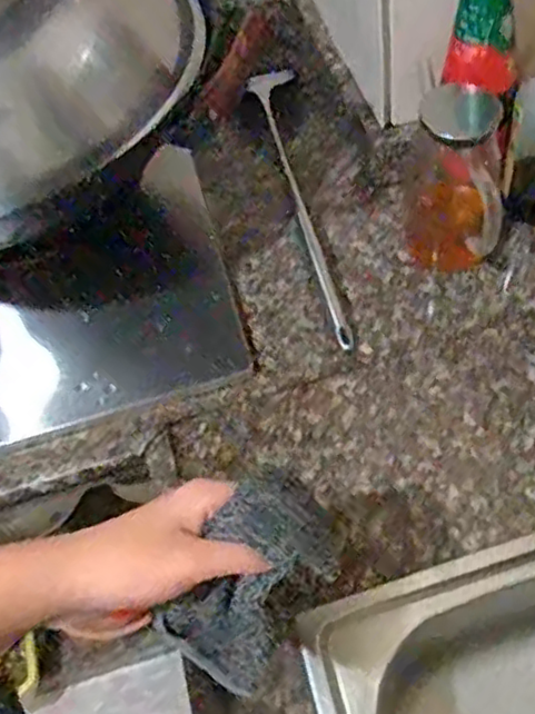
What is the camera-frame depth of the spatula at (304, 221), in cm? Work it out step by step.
Opposite edges: (279, 71), (344, 351)
Physical size parallel to the image plane ≈ 29.7 cm
Size in the image = √((344 - 279)² + (351 - 71)²) = 287 px
Focal length ≈ 730 px
Depth = focal length · physical size / size in the image = 730 · 29.7 / 287 = 75.5 cm
